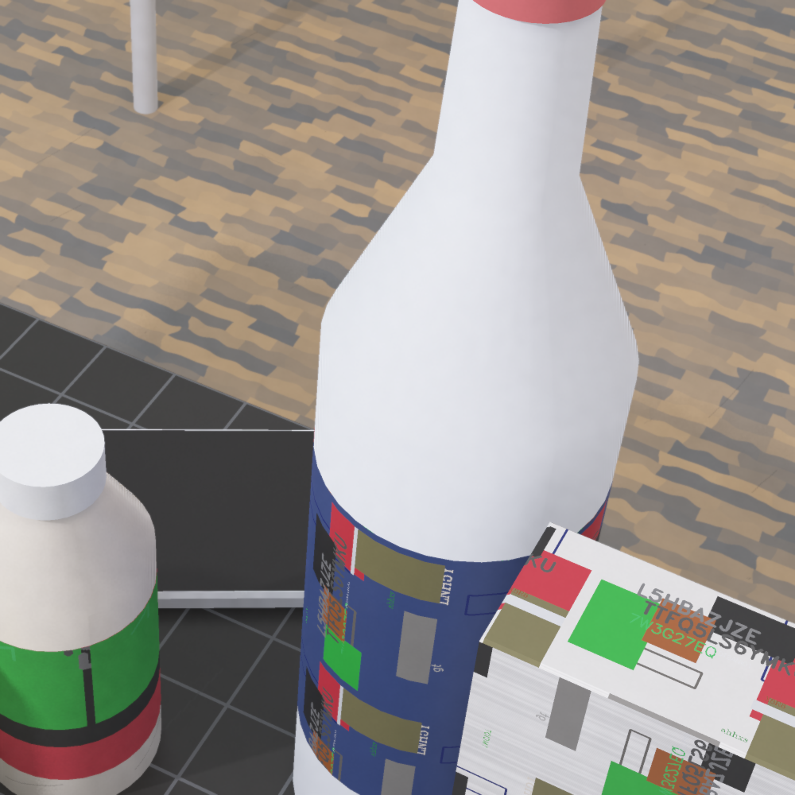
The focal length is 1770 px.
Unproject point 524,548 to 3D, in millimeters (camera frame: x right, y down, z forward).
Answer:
(30, 36, 418)

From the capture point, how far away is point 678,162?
2.073m

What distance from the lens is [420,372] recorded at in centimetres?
38.9

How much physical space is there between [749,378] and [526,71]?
1508 millimetres

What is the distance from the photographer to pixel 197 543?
0.600m

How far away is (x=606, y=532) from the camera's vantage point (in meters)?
1.653

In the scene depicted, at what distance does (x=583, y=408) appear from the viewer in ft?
1.302

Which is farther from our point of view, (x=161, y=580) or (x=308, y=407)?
(x=308, y=407)

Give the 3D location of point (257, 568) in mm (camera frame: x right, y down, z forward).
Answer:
(-47, 57, 595)

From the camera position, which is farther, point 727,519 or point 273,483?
point 727,519

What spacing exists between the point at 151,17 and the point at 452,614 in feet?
5.378

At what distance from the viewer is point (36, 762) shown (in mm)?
518

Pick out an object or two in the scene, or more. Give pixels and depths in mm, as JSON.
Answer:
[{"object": "bottle", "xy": [73, 612], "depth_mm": 471}]

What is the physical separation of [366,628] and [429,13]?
1892 mm

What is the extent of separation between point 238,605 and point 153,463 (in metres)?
0.067

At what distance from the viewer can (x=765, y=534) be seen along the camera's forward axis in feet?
5.468

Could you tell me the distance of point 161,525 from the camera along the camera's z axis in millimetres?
605

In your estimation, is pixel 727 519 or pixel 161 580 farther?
pixel 727 519
